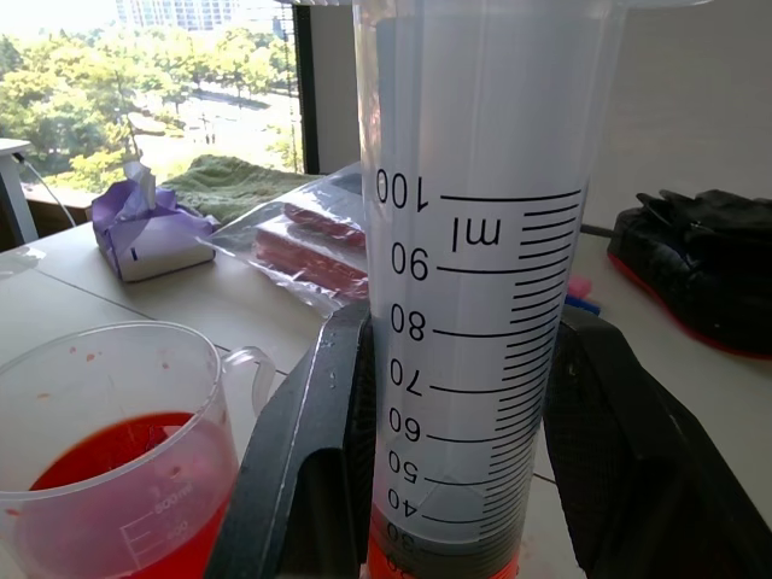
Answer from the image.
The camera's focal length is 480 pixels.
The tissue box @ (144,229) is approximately 12.3cm in width.
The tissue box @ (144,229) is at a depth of 47.3cm.
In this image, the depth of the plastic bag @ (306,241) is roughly 44.6cm.
